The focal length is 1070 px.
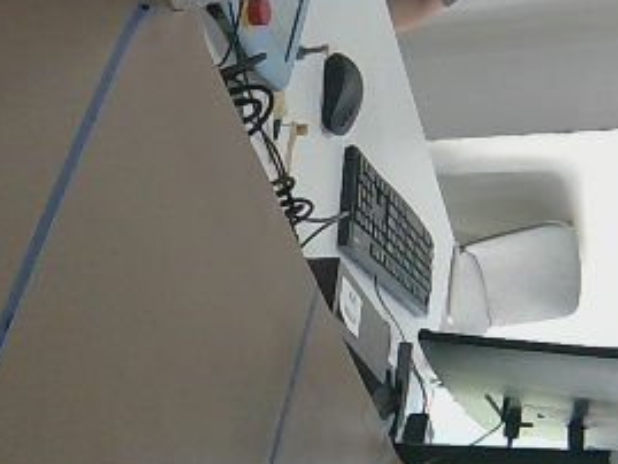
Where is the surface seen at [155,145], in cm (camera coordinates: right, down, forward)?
(-10.8, -6.0, 74.8)

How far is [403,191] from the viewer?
5.697 feet

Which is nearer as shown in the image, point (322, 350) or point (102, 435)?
point (102, 435)

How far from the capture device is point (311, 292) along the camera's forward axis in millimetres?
1039

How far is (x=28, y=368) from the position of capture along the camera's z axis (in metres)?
0.597

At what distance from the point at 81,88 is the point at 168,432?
255 mm

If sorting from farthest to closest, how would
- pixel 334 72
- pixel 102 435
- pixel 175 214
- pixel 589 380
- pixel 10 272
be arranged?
pixel 334 72 > pixel 589 380 > pixel 175 214 > pixel 102 435 > pixel 10 272

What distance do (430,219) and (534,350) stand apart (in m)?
0.671

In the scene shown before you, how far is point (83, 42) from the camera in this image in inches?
26.14

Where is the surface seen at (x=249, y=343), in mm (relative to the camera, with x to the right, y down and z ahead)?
(-50, 93, 892)

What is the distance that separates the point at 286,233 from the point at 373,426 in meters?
0.348

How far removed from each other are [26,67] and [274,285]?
39.4 centimetres

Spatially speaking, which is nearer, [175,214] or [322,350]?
[175,214]

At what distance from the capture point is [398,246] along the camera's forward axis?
64.74 inches

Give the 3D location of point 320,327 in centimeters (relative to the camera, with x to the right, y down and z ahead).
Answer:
(1.1, 9.4, 105.8)

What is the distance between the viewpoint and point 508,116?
2.664 m

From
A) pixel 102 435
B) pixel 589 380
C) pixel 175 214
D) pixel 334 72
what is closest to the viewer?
pixel 102 435

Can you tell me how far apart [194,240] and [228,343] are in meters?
0.102

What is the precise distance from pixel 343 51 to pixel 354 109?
0.094m

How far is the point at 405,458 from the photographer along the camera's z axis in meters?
1.491

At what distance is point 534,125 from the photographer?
2.631m

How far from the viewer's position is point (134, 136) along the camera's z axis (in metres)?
0.720
